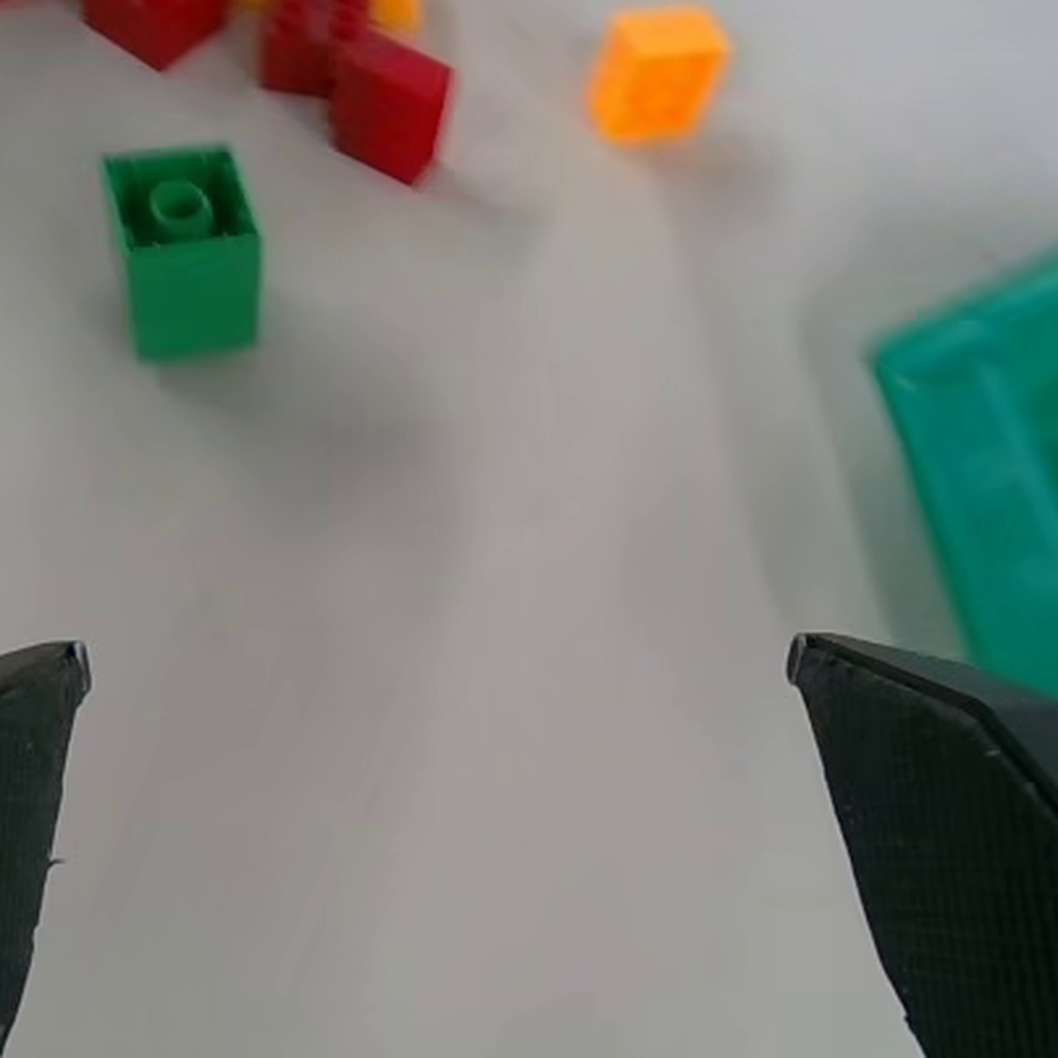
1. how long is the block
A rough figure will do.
5 centimetres
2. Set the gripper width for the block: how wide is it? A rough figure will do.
3 centimetres
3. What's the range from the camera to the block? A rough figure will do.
23 centimetres
